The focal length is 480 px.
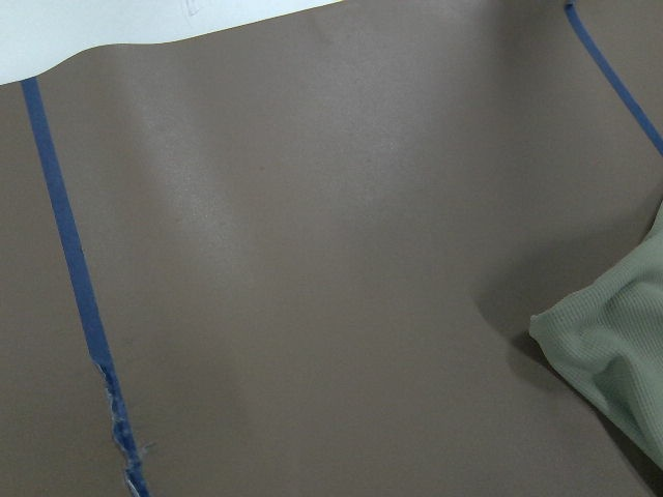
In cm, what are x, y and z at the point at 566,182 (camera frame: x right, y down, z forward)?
(16.0, -4.7, 33.0)

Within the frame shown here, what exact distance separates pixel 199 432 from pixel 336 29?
0.290 m

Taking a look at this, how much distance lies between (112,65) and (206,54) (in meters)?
0.063

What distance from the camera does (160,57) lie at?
1.096 feet

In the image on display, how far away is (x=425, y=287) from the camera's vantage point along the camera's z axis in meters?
0.294

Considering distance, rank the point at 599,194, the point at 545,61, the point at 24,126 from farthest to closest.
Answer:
the point at 545,61 > the point at 599,194 > the point at 24,126

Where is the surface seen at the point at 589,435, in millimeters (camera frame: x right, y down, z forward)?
(146, 105, 273)

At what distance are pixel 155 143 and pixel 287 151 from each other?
8.4 cm

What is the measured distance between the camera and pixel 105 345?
264 millimetres

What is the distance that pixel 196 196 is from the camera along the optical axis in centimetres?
30.0

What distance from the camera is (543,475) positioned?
0.262 m

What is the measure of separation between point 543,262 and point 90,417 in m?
0.279

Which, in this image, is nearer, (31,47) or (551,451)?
(551,451)

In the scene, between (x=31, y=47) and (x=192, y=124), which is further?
(x=31, y=47)

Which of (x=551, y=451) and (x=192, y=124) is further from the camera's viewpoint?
(x=192, y=124)

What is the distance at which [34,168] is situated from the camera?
29.7 cm

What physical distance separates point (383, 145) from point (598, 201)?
0.151 m

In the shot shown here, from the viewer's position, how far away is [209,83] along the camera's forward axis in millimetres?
331

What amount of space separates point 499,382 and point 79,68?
33.6cm

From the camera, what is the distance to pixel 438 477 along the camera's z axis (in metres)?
0.257

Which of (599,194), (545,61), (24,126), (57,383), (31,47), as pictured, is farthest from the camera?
(31,47)

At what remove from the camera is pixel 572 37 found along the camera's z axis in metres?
0.379

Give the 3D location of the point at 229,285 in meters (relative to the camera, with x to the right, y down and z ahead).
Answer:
(-0.060, 0.020, 0.283)
